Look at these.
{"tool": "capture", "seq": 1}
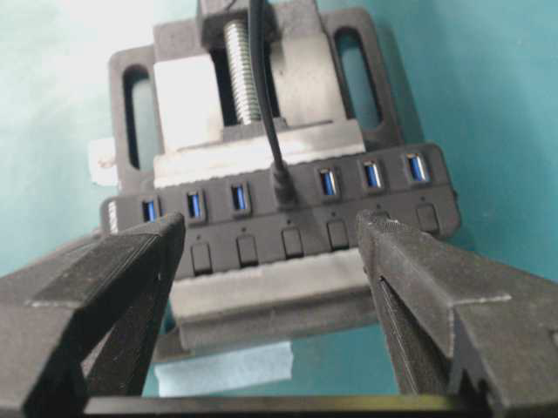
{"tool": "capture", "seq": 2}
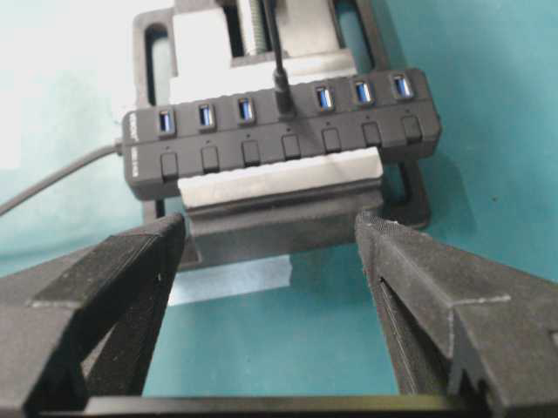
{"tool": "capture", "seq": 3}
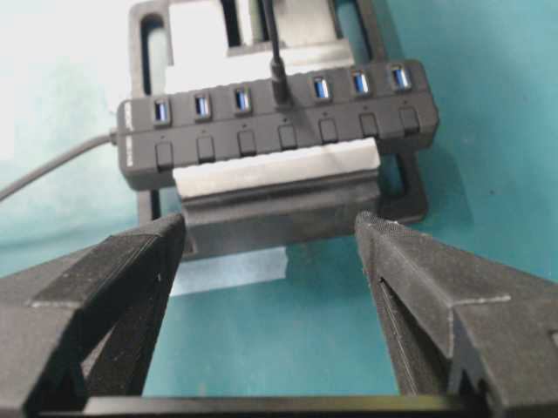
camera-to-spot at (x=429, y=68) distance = 0.362 m.
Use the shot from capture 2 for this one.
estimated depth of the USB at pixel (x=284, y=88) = 0.278 m.
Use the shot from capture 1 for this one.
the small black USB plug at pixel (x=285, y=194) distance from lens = 0.255 m.
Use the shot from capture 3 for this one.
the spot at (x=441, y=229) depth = 0.318 m.
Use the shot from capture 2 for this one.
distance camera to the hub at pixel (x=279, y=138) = 0.289 m.
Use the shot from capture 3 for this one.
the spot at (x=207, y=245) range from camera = 0.301 m.
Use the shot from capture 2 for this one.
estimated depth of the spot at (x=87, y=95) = 0.376 m.
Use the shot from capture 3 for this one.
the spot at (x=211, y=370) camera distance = 0.293 m.
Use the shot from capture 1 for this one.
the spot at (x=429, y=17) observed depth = 0.351 m.
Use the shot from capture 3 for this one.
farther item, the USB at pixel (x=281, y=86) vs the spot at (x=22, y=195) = The spot at (x=22, y=195).
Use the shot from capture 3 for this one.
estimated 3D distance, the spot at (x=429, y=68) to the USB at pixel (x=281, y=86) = 0.129 m.
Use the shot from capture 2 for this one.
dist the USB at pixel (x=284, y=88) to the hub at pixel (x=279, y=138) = 0.026 m.
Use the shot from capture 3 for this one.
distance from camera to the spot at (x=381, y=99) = 0.291 m.
